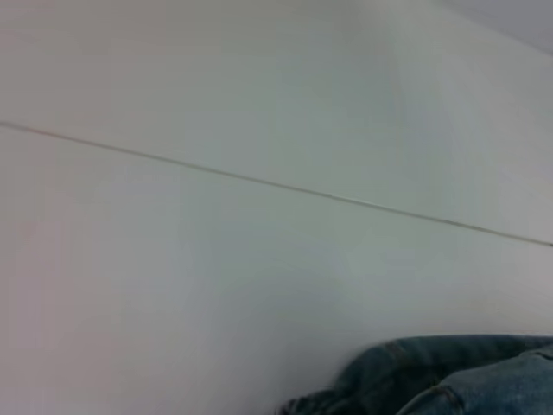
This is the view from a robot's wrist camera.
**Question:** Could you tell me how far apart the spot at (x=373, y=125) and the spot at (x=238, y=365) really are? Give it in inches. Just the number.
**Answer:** 12.6

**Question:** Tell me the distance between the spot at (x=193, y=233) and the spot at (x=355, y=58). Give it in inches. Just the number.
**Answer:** 14.8

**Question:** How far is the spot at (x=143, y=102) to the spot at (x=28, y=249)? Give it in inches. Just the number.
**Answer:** 6.1

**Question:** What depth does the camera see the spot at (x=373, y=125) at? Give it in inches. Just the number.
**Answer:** 20.6

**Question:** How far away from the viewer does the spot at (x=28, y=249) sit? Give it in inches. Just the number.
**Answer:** 10.5

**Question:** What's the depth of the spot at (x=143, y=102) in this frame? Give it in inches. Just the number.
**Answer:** 15.1

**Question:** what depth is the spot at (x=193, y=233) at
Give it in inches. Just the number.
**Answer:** 12.7

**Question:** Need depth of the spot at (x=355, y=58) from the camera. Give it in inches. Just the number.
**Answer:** 24.1

